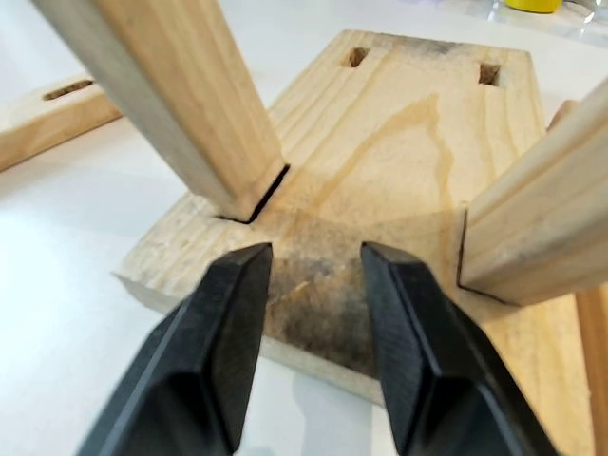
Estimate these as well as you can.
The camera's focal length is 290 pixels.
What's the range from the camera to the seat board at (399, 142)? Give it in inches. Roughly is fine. ~6 in
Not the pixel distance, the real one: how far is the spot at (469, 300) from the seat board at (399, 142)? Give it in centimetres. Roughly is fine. ~9 cm
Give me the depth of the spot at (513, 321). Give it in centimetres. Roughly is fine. ~9 cm
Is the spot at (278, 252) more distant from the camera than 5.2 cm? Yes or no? yes
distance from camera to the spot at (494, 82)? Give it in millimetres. ~193 mm
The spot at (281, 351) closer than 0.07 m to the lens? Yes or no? no
